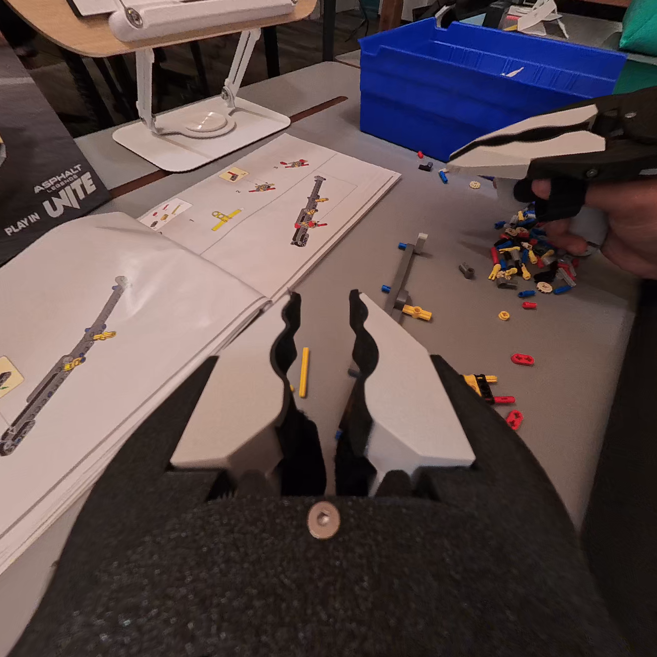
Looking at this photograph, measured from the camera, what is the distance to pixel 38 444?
171mm

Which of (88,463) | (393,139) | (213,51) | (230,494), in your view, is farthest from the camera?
(213,51)

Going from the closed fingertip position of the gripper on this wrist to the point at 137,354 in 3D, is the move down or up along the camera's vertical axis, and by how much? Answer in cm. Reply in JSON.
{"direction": "down", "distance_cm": 3.4}

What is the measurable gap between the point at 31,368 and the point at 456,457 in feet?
0.903

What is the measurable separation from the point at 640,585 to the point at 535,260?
24.7 centimetres

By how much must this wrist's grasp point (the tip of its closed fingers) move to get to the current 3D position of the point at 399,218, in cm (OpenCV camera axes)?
(8.1, -11.2, 16.3)

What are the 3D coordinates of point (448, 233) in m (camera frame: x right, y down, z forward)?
(0.132, -0.105, 0.305)

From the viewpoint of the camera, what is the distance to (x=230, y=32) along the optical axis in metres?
0.302

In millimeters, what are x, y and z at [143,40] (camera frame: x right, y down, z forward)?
(-170, -264, 253)

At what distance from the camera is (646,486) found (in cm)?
15.6

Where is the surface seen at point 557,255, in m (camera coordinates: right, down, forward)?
(0.239, -0.076, 0.287)

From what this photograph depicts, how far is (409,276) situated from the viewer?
26.6 centimetres

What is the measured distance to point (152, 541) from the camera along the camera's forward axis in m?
0.047

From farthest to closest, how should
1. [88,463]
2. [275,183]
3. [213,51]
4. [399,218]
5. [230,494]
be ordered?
[213,51] → [275,183] → [399,218] → [88,463] → [230,494]

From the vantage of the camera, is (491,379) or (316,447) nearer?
(316,447)

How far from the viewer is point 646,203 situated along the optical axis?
19.1 centimetres

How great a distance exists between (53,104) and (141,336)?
2744 millimetres

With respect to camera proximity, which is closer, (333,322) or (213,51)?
(333,322)

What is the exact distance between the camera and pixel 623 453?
17.0cm

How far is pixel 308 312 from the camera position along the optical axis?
23.9 centimetres

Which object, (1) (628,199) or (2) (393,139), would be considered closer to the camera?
(1) (628,199)

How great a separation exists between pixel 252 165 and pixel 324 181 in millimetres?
100

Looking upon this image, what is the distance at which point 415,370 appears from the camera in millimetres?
89

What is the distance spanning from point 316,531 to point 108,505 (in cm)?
4.2

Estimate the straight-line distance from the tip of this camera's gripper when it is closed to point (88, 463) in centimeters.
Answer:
17.3

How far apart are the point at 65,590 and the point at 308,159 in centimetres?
42.7

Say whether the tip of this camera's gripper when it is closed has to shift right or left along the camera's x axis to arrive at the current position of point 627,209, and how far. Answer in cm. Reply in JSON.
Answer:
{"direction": "right", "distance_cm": 21.7}
